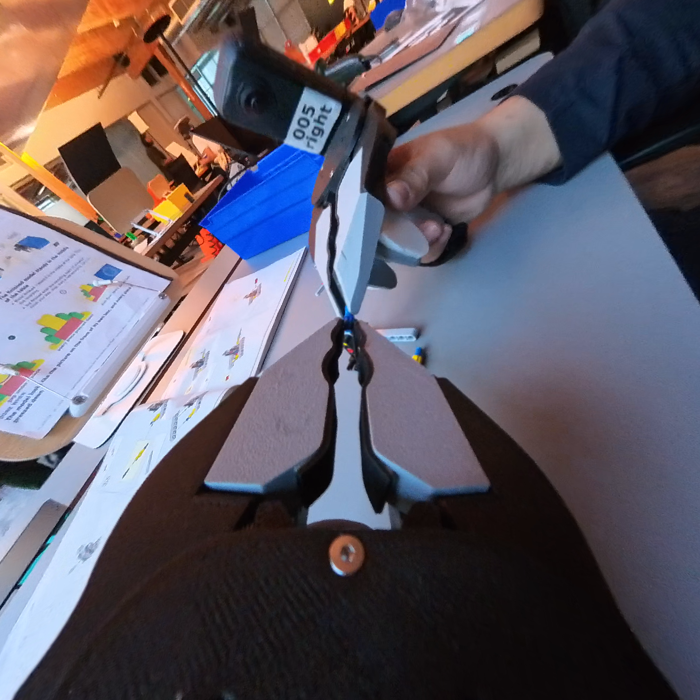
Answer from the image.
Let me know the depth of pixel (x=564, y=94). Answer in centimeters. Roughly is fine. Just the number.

22

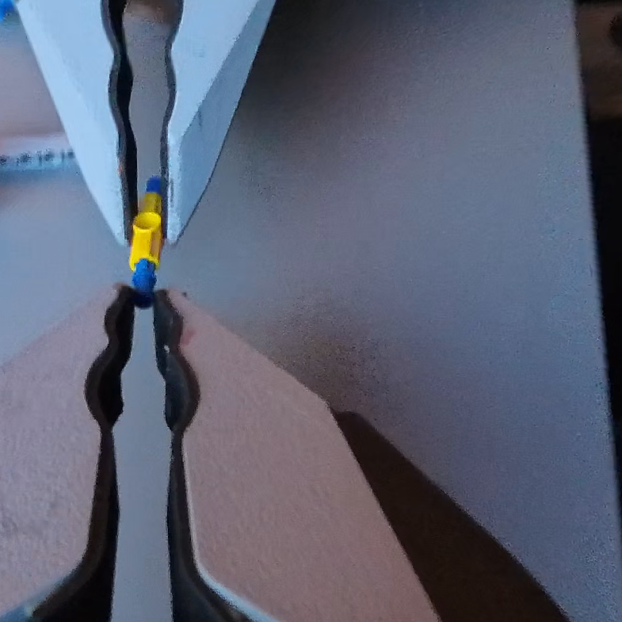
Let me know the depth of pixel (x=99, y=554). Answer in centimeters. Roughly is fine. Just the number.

7

